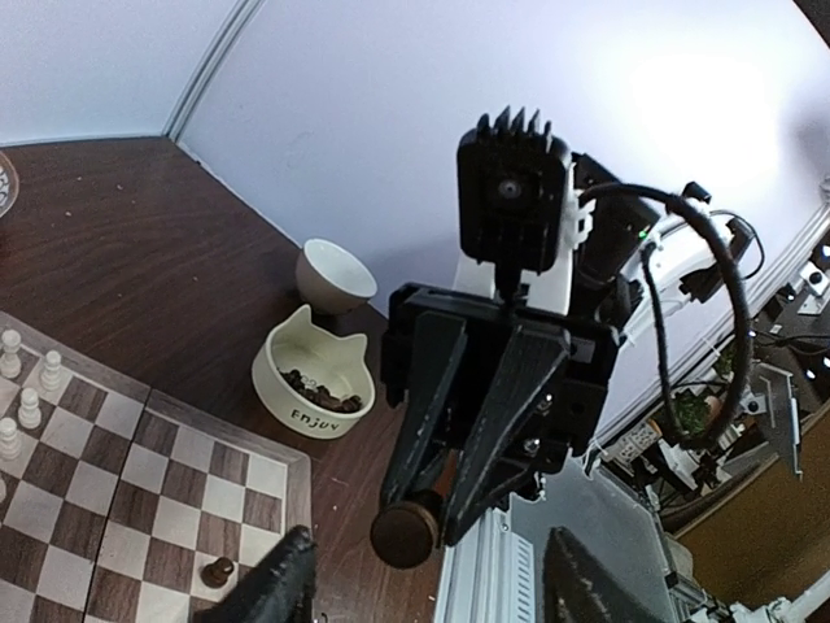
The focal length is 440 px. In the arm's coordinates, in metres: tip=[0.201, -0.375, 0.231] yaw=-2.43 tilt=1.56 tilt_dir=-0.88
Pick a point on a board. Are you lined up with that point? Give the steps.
Board: at (134, 487)
Where the gripper would land if it went straight down: (405, 569)
Error right in the image ≈ -0.090 m
Error up in the image ≈ 0.091 m
Image right, in the arm's axes = (cos(yaw), sin(yaw)) = (cos(-2.43), sin(-2.43)) = (-0.757, -0.653)
Image up, in the arm's axes = (-sin(yaw), cos(yaw)) = (0.653, -0.757)
Move = error right × image right + error up × image up = -0.090 × (-0.757, -0.653) + 0.091 × (0.653, -0.757) = (0.128, -0.010) m
New position = tip + move = (0.201, -0.375) + (0.128, -0.010) = (0.329, -0.385) m
Length of the move = √(0.128² + (-0.010)²) = 0.128 m
Lined up (within 0.02 m)? 0.128 ≥ 0.02, so no
